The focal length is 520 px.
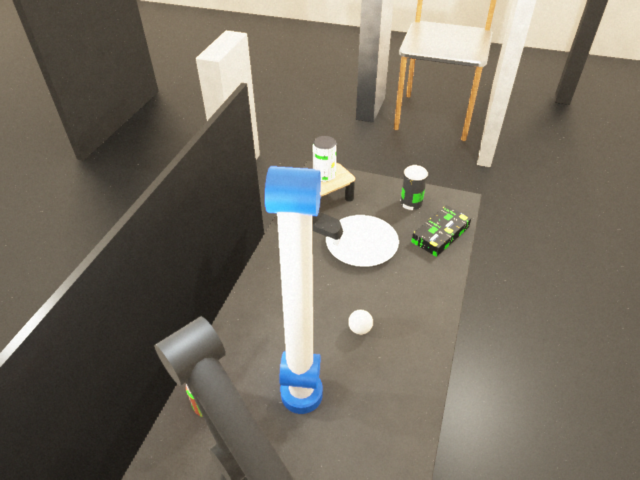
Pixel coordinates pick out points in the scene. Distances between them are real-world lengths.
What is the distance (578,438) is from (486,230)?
38.49 inches

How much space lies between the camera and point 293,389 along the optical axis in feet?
3.55

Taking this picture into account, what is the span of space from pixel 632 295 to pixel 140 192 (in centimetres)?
225.1

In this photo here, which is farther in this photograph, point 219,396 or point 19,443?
point 19,443

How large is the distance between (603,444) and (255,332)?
122.2cm

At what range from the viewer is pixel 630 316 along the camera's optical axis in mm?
2038

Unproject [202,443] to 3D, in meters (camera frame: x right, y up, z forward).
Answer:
(-0.239, -0.415, 1.067)

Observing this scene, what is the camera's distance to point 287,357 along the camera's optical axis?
1.03m

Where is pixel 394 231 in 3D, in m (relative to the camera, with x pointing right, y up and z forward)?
(0.210, 0.024, 1.479)

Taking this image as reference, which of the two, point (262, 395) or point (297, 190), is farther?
point (262, 395)

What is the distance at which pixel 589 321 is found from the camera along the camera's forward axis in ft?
6.63

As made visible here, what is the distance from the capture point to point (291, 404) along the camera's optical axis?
1.09 m

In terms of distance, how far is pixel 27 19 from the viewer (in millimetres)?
2258

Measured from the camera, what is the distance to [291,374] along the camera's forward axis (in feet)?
3.40

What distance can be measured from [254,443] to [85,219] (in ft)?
6.55

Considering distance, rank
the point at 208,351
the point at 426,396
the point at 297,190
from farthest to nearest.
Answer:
1. the point at 426,396
2. the point at 208,351
3. the point at 297,190

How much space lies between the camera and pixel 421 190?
1.52m

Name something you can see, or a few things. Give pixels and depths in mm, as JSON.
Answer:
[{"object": "ball", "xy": [360, 322], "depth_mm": 1217}, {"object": "can", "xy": [413, 187], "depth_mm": 1507}, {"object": "plate", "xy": [364, 241], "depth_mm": 1473}, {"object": "box", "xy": [441, 230], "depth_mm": 1455}]
